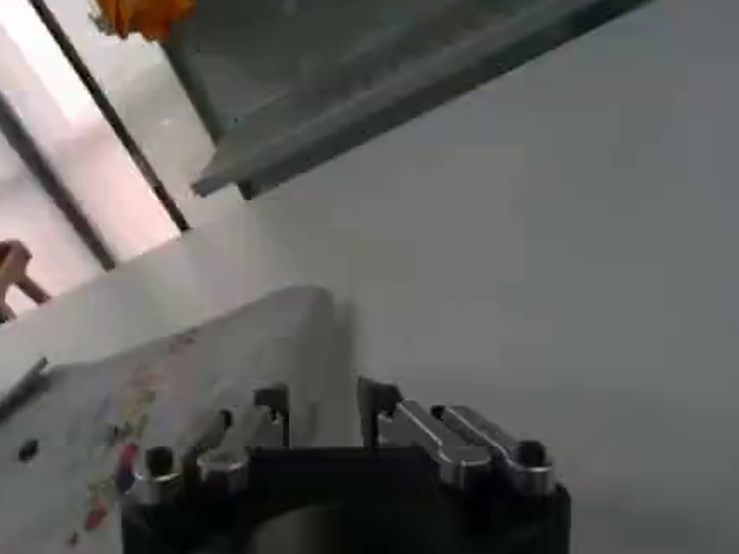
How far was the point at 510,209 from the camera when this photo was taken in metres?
0.352

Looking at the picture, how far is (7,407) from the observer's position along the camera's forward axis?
431 millimetres

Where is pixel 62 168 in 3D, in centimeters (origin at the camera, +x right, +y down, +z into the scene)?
(-102.7, -36.3, 179.5)

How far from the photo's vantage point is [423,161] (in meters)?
0.486

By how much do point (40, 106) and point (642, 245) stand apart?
6.295 ft

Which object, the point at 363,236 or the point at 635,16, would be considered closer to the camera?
the point at 363,236

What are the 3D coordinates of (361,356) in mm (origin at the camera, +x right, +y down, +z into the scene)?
(-5, 41, 295)

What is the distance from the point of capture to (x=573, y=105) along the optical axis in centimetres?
44.1

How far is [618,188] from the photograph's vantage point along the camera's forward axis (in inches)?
12.52

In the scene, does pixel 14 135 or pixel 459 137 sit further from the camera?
pixel 14 135

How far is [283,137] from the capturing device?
1.122 metres

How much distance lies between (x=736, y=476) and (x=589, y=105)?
0.320 meters

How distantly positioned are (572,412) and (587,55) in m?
0.408

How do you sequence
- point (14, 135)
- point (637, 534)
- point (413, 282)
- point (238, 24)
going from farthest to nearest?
point (14, 135) → point (238, 24) → point (413, 282) → point (637, 534)

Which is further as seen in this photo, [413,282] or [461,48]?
[461,48]

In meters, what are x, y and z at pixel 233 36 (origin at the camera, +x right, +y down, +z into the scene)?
(-0.340, -0.598, 1.382)

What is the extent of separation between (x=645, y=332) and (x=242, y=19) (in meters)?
1.376

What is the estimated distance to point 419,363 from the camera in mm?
269

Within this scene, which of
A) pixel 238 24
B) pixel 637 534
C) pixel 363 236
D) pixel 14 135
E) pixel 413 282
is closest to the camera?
pixel 637 534

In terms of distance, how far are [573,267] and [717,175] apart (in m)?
0.084

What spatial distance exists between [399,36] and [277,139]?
1.528 feet

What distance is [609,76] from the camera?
0.455 m

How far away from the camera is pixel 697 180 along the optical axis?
0.960ft
